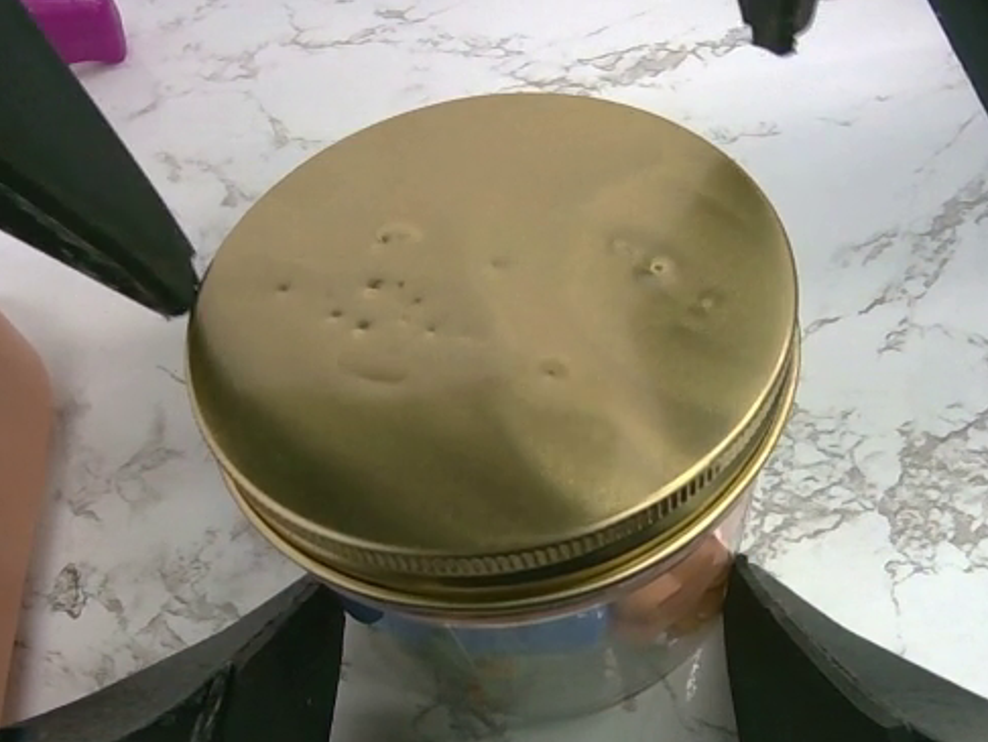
**Question:** from the fingertips, is the purple scoop seen at (70, 33) under 50 cm away
(Y/N)
**Answer:** Y

**Question:** from the fingertips, is the jar seen at (495, 342) under 4 cm away
(Y/N)
**Answer:** N

